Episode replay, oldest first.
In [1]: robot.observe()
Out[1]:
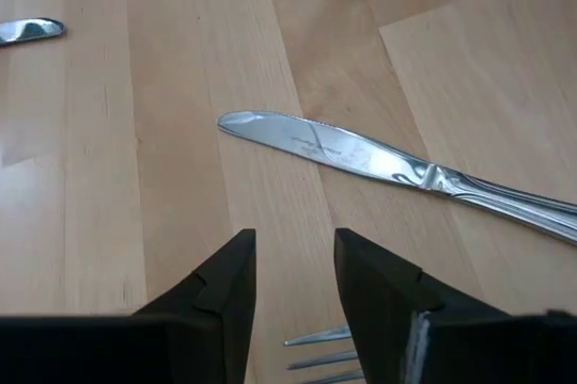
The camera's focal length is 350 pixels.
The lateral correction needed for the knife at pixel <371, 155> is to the right.
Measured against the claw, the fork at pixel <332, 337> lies right.
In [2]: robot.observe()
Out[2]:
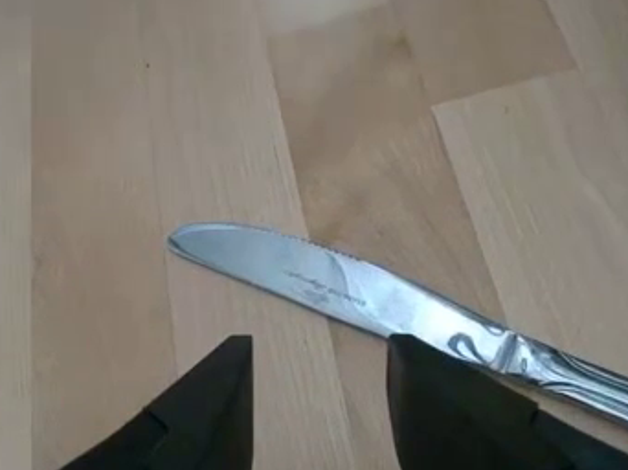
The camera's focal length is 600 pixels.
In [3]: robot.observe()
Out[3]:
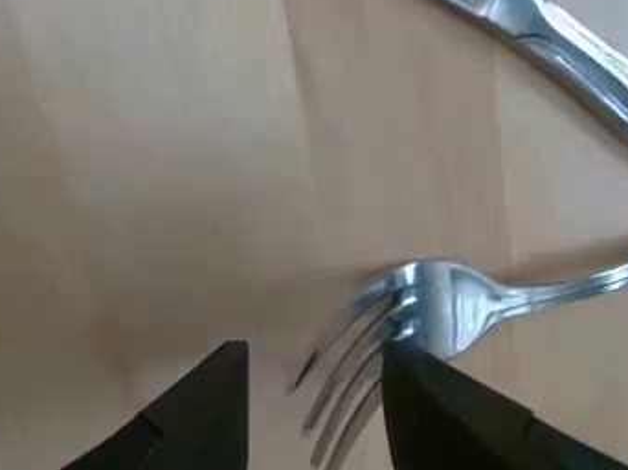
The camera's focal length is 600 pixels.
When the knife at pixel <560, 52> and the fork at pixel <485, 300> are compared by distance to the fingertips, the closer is the fork.
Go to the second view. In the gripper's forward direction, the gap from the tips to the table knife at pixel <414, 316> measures 0.052 metres.
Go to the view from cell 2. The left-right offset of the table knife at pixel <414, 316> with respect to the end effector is 0.030 metres to the right.
